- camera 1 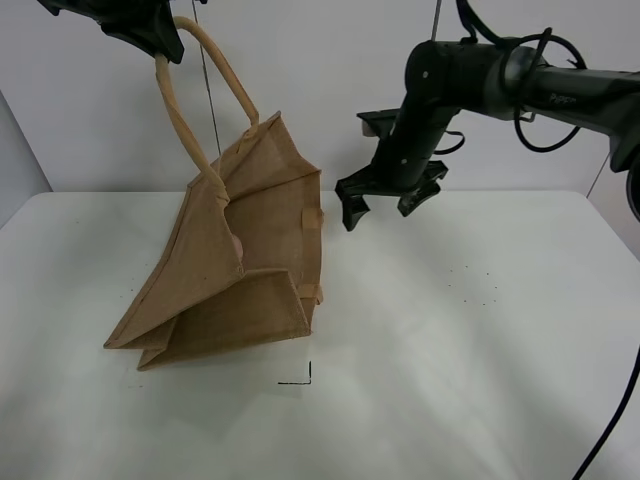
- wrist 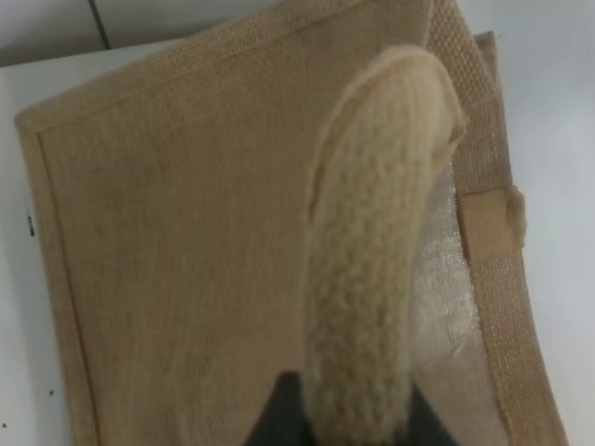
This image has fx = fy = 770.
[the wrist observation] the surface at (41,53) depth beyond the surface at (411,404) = 0.423 m
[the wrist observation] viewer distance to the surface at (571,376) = 0.411 m
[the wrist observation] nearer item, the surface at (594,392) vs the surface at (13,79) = The surface at (594,392)
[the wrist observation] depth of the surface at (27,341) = 0.462 m
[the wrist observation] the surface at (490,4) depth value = 0.455 m
